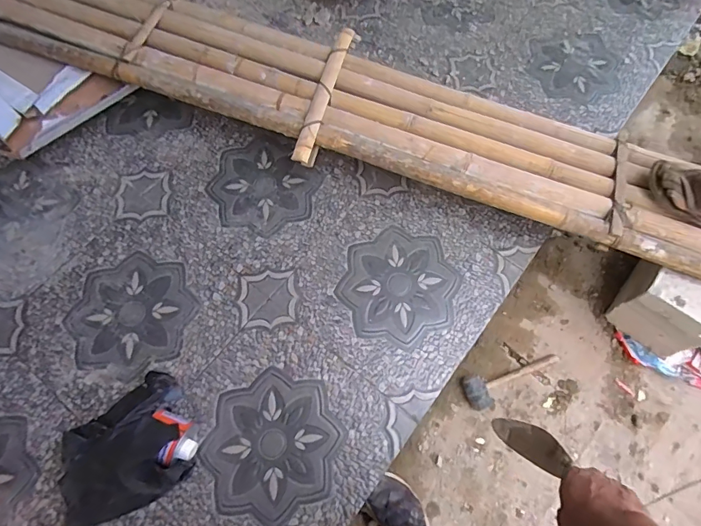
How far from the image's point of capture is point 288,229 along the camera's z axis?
124.9cm

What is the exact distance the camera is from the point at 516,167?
1085 millimetres

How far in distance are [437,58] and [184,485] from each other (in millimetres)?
1412

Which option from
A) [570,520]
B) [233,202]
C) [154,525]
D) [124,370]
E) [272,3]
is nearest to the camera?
[570,520]

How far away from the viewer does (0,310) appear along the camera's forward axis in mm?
1211

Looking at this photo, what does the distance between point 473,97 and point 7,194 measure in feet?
4.42

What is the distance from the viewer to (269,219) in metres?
1.26

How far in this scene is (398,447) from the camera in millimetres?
1069

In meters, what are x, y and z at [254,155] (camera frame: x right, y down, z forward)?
(-0.288, -0.329, 1.333)

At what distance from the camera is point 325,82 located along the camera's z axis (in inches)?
45.37

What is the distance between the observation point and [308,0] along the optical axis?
1.48m

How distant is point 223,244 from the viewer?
1241 millimetres

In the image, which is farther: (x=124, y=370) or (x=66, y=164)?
(x=66, y=164)

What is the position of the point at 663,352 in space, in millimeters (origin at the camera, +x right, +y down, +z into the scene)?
(919, 262, 1246)

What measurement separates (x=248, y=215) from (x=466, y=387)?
785mm

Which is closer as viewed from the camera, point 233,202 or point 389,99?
point 389,99

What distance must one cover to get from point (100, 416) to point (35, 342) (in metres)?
0.27

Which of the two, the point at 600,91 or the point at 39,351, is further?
the point at 600,91

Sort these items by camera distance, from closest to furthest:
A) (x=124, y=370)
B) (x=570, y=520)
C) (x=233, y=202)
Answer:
(x=570, y=520), (x=124, y=370), (x=233, y=202)

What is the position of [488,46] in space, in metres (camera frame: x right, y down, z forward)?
(0.472, -0.735, 1.418)

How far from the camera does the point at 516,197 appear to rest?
1054mm

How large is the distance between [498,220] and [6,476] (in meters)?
1.38

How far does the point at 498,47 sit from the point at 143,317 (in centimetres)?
138.2
